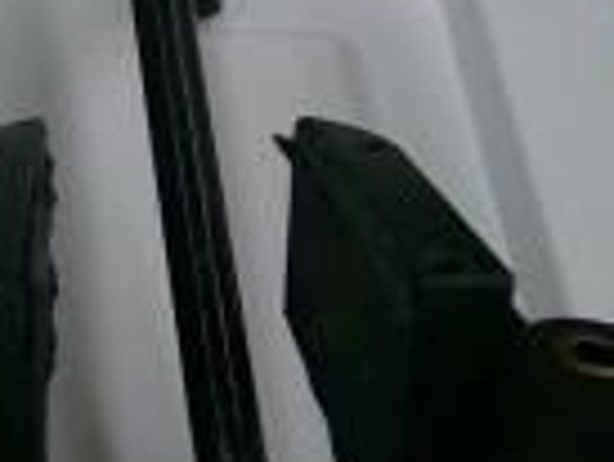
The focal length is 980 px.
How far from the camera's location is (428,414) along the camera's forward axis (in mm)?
80

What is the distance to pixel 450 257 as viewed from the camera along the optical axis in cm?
7.9

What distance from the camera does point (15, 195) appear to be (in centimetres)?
8.3

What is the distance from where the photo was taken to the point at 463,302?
0.08 metres

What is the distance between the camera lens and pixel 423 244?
81 mm

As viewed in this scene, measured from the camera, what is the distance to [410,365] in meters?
0.08

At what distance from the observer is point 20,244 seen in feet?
0.25

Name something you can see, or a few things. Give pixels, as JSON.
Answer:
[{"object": "black carry handle", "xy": [185, 199]}]
